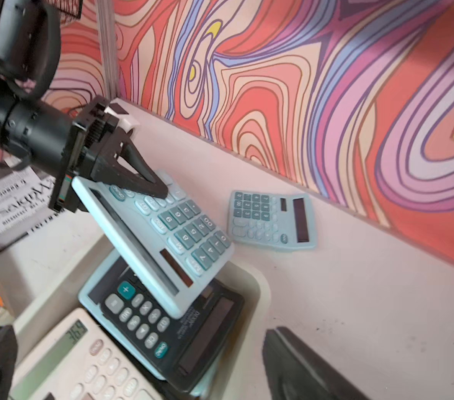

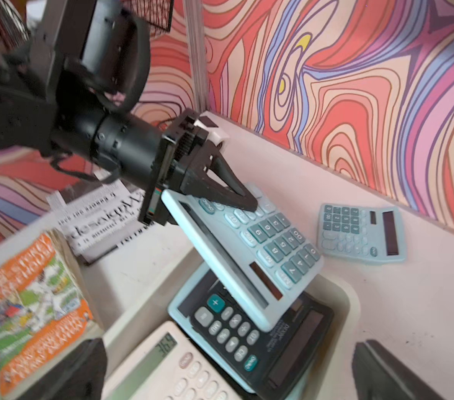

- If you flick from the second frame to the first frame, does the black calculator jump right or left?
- Left.
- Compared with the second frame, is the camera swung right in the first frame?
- Yes.
